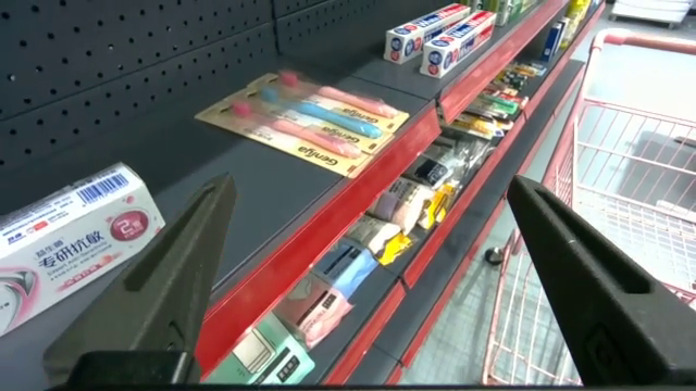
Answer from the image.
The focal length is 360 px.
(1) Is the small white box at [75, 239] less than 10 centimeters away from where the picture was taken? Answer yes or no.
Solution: no
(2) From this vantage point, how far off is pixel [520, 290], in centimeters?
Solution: 131.3 centimeters
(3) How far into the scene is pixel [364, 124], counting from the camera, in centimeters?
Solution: 41.5 centimeters
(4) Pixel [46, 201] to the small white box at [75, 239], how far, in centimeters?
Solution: 3.5 centimeters
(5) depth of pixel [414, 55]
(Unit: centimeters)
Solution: 58.2 centimeters
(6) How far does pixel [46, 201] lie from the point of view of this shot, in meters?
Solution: 0.259 meters
